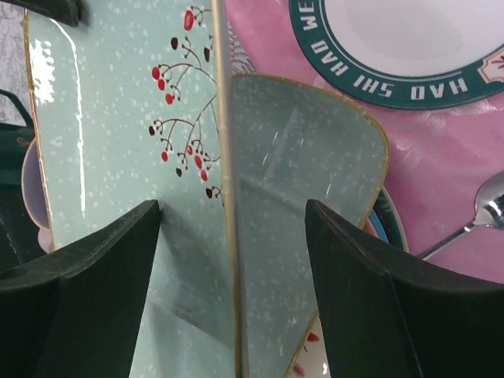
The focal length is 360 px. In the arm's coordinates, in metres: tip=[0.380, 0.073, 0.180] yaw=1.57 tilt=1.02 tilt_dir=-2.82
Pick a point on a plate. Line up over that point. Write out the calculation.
Plate: pixel (412, 25)
Spot straight below the gripper: (232, 208)
Error right in the picture ≈ 0.067 m
Error up in the picture ≈ 0.126 m
Picture right, in the arm's axes = (cos(yaw), sin(yaw)) = (cos(1.57), sin(1.57)) = (0.001, 1.000)
Picture up, in the arm's axes = (-sin(yaw), cos(yaw)) = (-1.000, 0.001)
Move = error right × picture right + error up × picture up = 0.067 × (0.001, 1.000) + 0.126 × (-1.000, 0.001) = (-0.126, 0.067) m
Target = tip + move = (0.380, 0.073) + (-0.126, 0.067) = (0.254, 0.140) m
Length of the move = √((-0.126)² + 0.067²) = 0.143 m
Lined up to begin with (within 0.02 m)? 0.143 ≥ 0.02, so no
